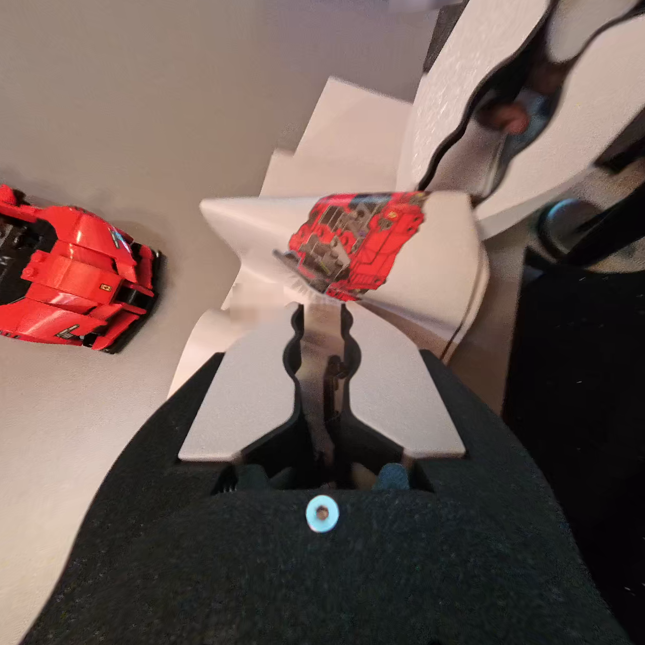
Weighing point <536, 558> against point <557, 495> for camera distance, the nearer is point <536, 558>.
In camera coordinates, point <224, 504> has a depth of 2.0 in.
Measured point to point, point <184, 148> and point <557, 495> are 11.5 in apart.
The distance from the camera to point <334, 472> is 5.3 in.
Along the camera's viewing axis, point <175, 157> is 7.1 in out.
Relative to the camera, point <325, 69> sits at a depth of 7.7 in.
